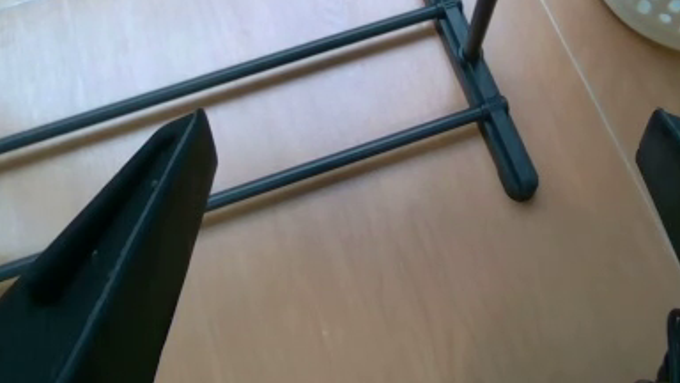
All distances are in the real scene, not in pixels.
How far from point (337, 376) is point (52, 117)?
49.5cm

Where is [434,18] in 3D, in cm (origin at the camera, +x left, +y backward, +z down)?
(-13.0, -76.8, -23.7)

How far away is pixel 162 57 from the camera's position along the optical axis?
0.790m

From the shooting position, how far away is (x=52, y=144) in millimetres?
774

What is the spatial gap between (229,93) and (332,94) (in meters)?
0.137

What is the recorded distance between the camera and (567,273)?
686mm

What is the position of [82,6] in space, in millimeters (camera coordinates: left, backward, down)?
(361, -824, -261)

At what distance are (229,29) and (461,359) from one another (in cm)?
52.7

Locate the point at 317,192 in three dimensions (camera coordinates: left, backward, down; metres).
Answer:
(0.026, -0.737, 0.000)

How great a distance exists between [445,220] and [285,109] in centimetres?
25.4

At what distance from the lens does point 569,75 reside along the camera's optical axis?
75.5 centimetres

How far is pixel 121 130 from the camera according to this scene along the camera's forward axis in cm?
77.3

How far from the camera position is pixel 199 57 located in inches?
30.98

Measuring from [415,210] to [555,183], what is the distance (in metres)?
0.183

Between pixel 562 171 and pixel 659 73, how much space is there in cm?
20.6

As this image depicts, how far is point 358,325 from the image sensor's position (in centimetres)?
68.9

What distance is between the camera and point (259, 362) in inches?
26.93

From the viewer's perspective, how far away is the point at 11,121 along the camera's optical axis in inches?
30.71
